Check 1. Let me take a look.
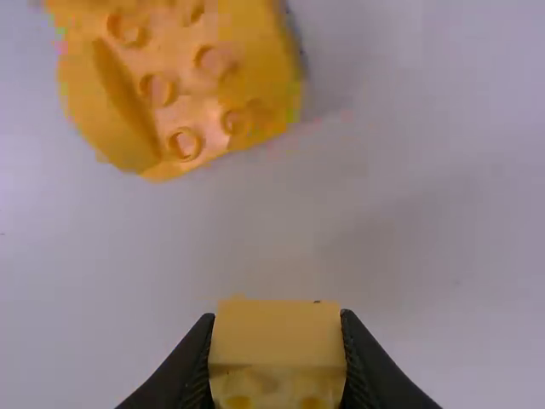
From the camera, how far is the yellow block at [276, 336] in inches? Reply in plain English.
Relative to the camera, the yellow block at [276, 336] sits at a depth of 3.2 in.
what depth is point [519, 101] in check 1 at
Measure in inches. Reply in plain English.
In camera coordinates, point [519, 101] in check 1 has a depth of 4.3 in.
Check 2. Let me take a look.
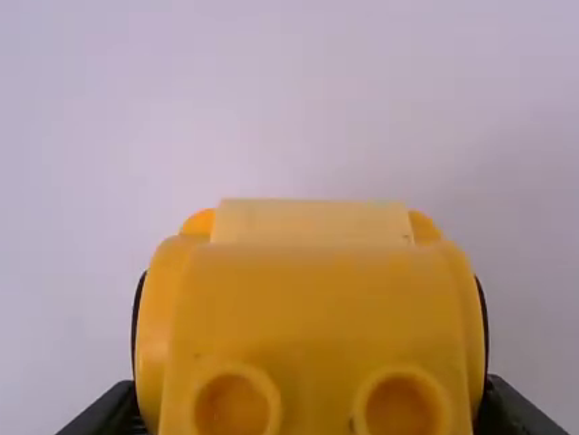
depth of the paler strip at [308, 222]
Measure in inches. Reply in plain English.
The distance from the camera to the paler strip at [308, 222] is 3.5 in.
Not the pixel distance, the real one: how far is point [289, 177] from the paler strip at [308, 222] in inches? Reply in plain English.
The straight-line distance between point [289, 177] and the paler strip at [308, 222] is 3.3 in.
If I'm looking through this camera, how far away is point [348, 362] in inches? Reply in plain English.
The distance between the lens and point [348, 362] is 2.6 in.
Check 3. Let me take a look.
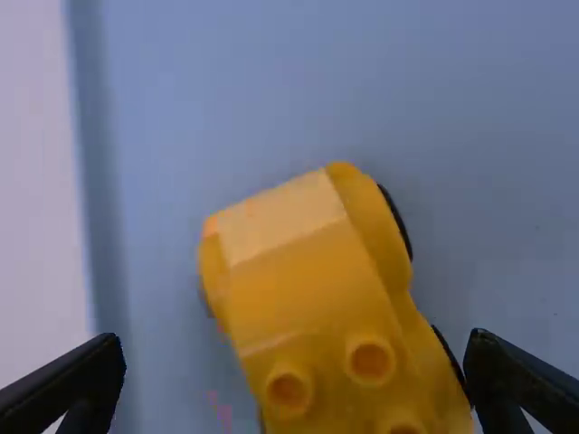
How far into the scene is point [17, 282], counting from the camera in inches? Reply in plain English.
Point [17, 282] has a depth from the camera of 5.6 in.
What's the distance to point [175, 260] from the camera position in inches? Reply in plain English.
Relative to the camera, point [175, 260] sits at a depth of 5.1 in.
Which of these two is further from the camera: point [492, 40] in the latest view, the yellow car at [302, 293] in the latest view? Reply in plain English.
Comparing the yellow car at [302, 293] in the latest view and point [492, 40] in the latest view, the more distant object is point [492, 40] in the latest view.
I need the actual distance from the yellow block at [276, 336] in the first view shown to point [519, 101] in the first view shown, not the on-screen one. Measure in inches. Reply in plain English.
Measured point to point, the yellow block at [276, 336] in the first view shown and point [519, 101] in the first view shown are 4.2 in apart.
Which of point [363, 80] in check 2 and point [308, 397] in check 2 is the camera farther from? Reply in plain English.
Between point [308, 397] in check 2 and point [363, 80] in check 2, the one that lies farther from the camera is point [363, 80] in check 2.
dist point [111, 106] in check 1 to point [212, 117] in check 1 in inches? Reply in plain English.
From point [111, 106] in check 1 to point [212, 117] in check 1 it is 0.9 in.
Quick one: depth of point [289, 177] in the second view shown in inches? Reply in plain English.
The camera sees point [289, 177] in the second view shown at a depth of 6.8 in.
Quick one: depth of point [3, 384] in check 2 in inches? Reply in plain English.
Seen from the camera, point [3, 384] in check 2 lies at a depth of 7.1 in.
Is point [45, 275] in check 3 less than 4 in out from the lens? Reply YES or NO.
NO
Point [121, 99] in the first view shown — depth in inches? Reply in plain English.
The estimated depth of point [121, 99] in the first view shown from the camera is 3.2 in.
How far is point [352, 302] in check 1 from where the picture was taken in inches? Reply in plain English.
Along the camera's viewing axis, point [352, 302] in check 1 is 5.2 in out.
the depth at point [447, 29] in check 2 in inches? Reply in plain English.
Along the camera's viewing axis, point [447, 29] in check 2 is 6.7 in out.
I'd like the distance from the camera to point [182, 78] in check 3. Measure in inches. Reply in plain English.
The distance between the lens and point [182, 78] in check 3 is 5.0 in.
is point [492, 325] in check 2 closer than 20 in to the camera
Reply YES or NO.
YES
